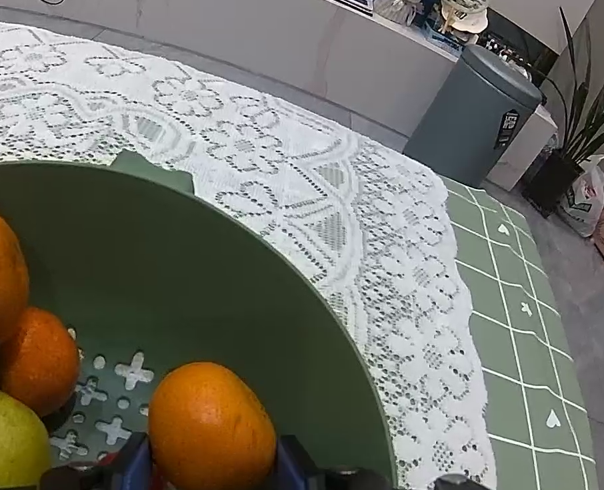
Which one is closer to the lens, point (482, 152) or point (59, 178), in this image?
Answer: point (59, 178)
Which one is closer to the lens, point (487, 162) or point (106, 214), in this image?
Answer: point (106, 214)
Which one is closer to the lens, point (68, 184) or point (49, 95), in this image?
Answer: point (68, 184)
Q: distance between point (482, 152) and point (106, 214) in centimeters? Leave out the unit.
Answer: 129.3
Compute the norm of the vector from point (487, 162) to point (49, 95). Give it in centimeters. Leave out the unit.
Answer: 123.3
